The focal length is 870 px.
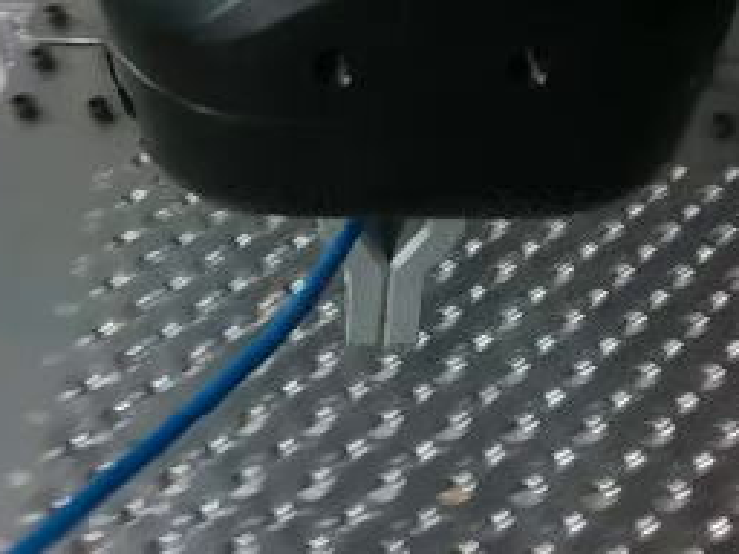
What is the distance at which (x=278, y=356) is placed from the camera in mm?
273

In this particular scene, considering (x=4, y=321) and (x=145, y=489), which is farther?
(x=4, y=321)

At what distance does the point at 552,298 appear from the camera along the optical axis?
0.966ft

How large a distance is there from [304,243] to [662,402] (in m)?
0.126

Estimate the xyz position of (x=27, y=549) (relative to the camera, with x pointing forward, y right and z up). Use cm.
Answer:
(22.5, -8.9, -7.1)

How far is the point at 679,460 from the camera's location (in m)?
0.259

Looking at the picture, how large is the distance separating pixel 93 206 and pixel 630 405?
192 millimetres

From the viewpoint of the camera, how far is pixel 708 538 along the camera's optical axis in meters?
0.245

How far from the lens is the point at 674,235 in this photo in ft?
1.040

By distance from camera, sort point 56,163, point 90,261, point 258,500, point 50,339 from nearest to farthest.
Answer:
point 258,500 → point 50,339 → point 90,261 → point 56,163

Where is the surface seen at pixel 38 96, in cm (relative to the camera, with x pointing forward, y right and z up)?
(34.5, -13.2, 7.2)

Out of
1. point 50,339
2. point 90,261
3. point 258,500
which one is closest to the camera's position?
point 258,500

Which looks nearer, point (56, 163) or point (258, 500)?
point (258, 500)

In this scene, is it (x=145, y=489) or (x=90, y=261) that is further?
(x=90, y=261)

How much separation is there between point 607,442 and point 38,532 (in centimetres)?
16.1

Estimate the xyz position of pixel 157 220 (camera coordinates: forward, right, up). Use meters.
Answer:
(0.307, -0.075, 0.020)

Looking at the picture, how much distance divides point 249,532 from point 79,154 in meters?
0.165

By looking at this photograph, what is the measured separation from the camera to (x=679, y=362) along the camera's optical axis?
281 millimetres

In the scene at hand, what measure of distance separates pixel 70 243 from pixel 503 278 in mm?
149

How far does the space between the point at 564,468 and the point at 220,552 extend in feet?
0.327

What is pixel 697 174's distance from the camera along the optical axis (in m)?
0.337

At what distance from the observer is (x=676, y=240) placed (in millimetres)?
314

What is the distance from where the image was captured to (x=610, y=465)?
256mm
